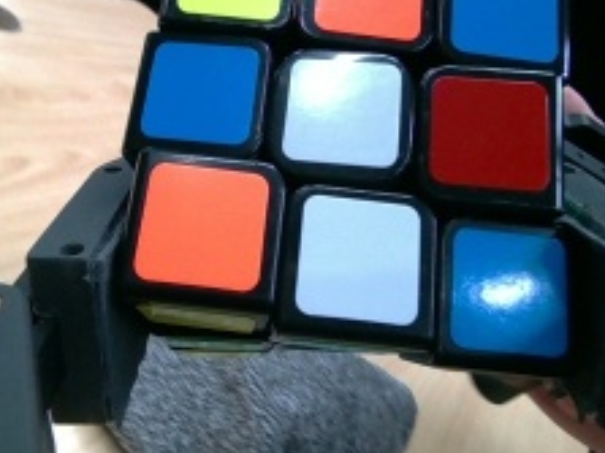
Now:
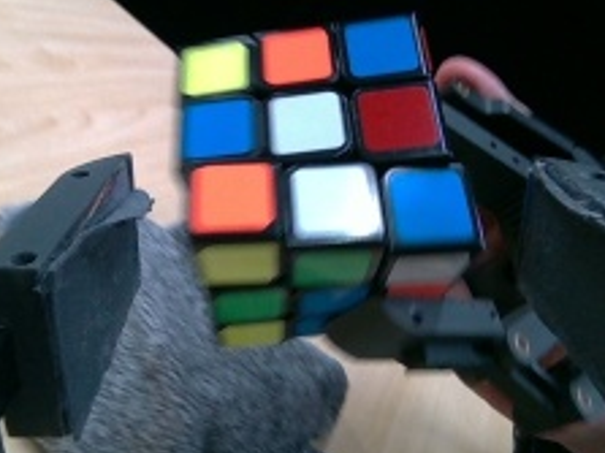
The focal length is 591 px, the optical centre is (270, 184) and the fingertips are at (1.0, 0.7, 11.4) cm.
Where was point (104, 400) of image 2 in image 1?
[187, 411]
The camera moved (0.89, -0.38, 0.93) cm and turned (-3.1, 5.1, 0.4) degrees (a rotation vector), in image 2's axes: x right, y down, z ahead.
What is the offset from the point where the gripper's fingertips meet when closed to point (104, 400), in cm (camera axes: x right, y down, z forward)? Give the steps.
Match in image 1: (187, 411)
Lens distortion: small
With the camera's turn undone = (187, 411) rotated by (3.1, -5.1, -0.4) degrees = (136, 379)
Disparity in x = 136 - 104 = 32 px
Pixels from centre = 136 - 270 = -134 px
Depth = (focal length · move right - pixels from centre · move ahead) / disparity = (591 · 0.89 - (-134) · 0.93) / 32 = (525.99 - (-124.62)) / 32 = 650.61 / 32 = 20.3 cm
Right of the camera = (x - centre x) · depth / focal length = (104 - 270) · 20.3 / 591 = -5.7 cm
Down from the camera = (y - centre y) · depth / focal length = (400 - 184) · 20.3 / 591 = 7.4 cm
From the fingertips = (right, down, depth) - fingertips = (-5.7, 7.4, 20.3) - (1.0, 0.7, 11.4) = (-6.7, 6.7, 8.9) cm
Between the fingers? no
